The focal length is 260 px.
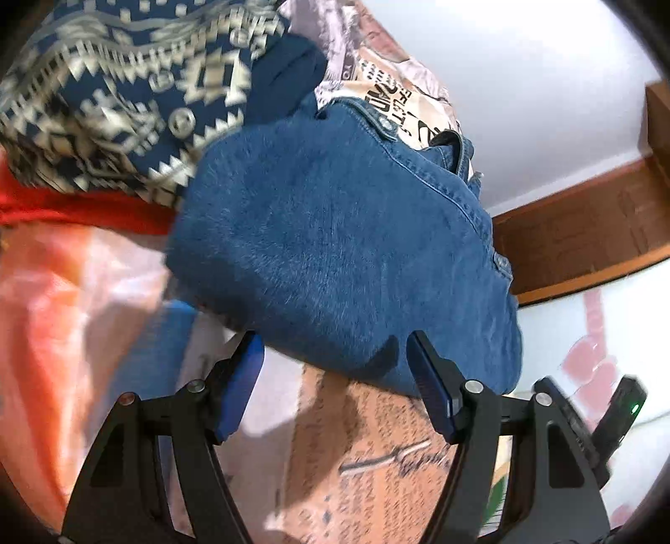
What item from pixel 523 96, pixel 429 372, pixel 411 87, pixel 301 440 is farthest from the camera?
pixel 523 96

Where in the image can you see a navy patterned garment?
(125, 83)

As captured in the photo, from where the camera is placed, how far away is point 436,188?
0.224 meters

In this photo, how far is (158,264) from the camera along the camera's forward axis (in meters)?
0.135

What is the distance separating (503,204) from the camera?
5.888 ft

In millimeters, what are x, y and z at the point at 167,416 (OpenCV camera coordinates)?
(-53, 46, 59)

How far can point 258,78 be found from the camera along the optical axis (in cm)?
9.4

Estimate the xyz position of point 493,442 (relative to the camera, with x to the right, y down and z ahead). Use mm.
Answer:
(41, 45, 46)

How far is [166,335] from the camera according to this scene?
10.4 cm

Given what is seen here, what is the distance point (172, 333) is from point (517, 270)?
2.067m

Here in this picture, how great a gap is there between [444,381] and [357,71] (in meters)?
0.431

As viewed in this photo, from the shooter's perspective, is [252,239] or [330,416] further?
[330,416]

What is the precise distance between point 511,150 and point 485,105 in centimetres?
42.9

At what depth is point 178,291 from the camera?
0.401 ft

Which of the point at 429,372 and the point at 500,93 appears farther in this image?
the point at 500,93

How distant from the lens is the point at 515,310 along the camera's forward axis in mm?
364

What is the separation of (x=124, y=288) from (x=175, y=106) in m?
0.107

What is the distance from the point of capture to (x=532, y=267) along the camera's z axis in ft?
4.867
